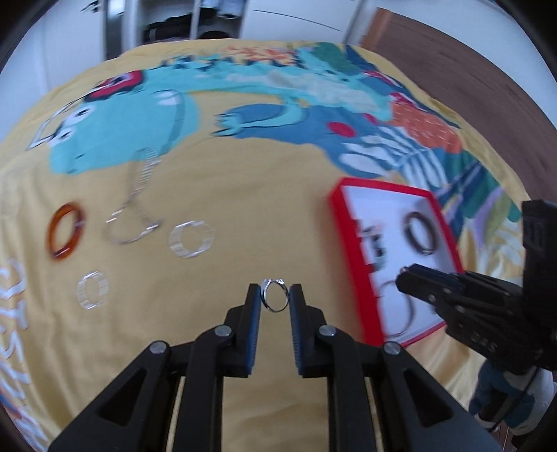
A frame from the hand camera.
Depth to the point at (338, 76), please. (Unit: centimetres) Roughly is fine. Approx. 61 cm
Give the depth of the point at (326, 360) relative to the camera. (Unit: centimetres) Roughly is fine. Approx. 7 cm
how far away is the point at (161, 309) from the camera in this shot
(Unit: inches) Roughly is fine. Approx. 7 in
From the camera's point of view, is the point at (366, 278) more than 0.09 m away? Yes
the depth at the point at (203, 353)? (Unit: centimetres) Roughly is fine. Approx. 6 cm
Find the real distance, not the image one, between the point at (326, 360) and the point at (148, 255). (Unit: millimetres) Approx. 195 mm
